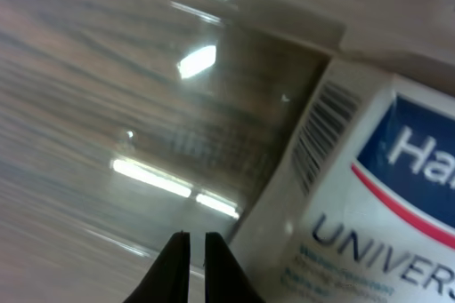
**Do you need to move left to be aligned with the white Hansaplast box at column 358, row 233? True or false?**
false

